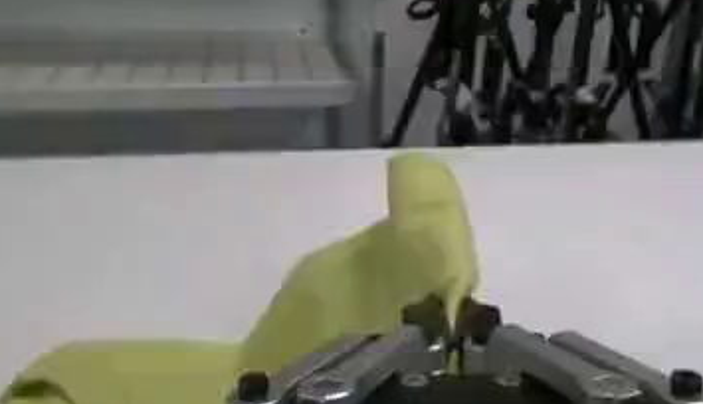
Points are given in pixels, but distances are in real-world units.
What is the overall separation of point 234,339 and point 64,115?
1116 mm

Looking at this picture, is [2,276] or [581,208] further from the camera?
[581,208]

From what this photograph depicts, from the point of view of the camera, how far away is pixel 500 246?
0.471 meters

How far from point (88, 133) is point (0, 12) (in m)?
0.273

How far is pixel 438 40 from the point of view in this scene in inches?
51.66

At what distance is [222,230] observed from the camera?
48.5cm

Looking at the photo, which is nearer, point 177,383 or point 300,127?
point 177,383

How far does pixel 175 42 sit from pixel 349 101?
41.6 centimetres

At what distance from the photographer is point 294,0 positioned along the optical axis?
1.349 meters

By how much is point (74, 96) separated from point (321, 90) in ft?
1.219

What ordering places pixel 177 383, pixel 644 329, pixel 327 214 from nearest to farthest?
pixel 177 383 → pixel 644 329 → pixel 327 214

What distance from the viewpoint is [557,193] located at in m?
0.559

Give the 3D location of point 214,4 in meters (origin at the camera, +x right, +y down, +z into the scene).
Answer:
(-0.275, -0.401, 1.330)

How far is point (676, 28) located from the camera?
1468 millimetres

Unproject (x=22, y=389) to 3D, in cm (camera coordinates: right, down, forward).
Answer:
(-15.2, 8.7, 32.6)

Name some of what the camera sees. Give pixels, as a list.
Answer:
- shirt (404, 246)

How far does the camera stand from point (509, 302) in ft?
1.340

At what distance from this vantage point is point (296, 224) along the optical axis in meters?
0.497
